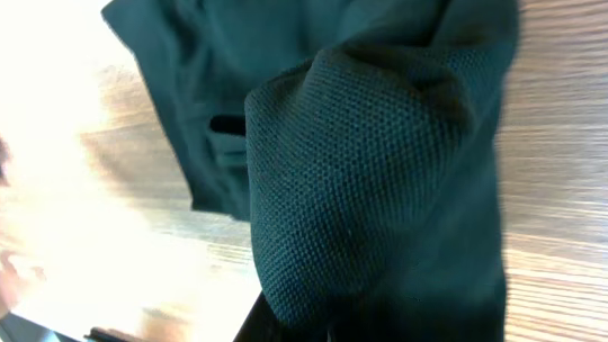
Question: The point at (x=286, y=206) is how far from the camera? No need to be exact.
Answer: 8 centimeters or so.

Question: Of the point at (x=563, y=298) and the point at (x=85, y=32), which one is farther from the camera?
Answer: Looks like the point at (x=85, y=32).

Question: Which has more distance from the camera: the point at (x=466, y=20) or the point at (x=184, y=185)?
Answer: I'd go with the point at (x=184, y=185).

